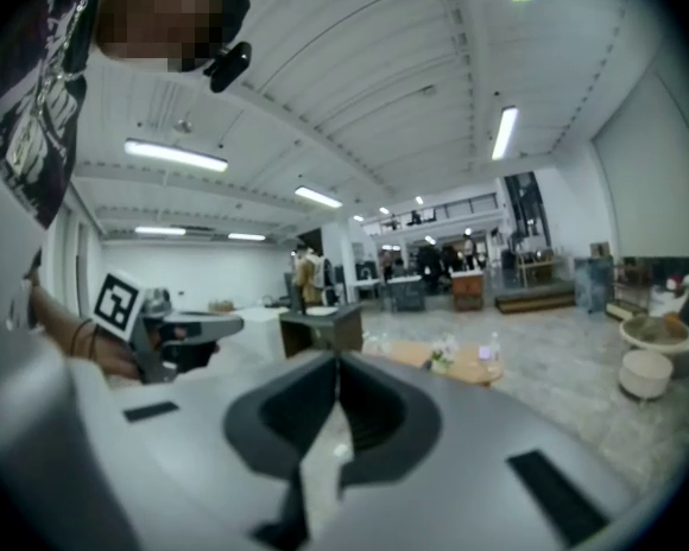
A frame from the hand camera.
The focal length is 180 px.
> how much further is pixel (336, 225) than pixel (301, 329) from the cam
A) 1.76 meters
B) 3.42 meters
B
> Let me know the depth of pixel (314, 317).
A) 6.71 meters
B) 3.34 meters
C) 1.67 meters
C
> Which is nearer to the camera, would you say: pixel (334, 238) or pixel (260, 219)?
A) pixel (260, 219)
B) pixel (334, 238)
A
> Where along the depth axis is pixel (184, 257), counting from the camera?
A) 6.80 meters
B) 10.58 meters
C) 2.81 meters
D) 4.37 meters
D
> In the actual world, pixel (334, 238) is how far from pixel (184, 257)?
A) 4.84 meters
B) 10.61 meters
C) 7.17 meters
A
> Calculate the distance from pixel (260, 219) to pixel (336, 225).
A) 2.34 meters
B) 11.71 meters
C) 6.85 meters
D) 4.00 meters
A
> i need the depth for pixel (332, 253)
A) 5.62 meters
B) 11.34 meters
A
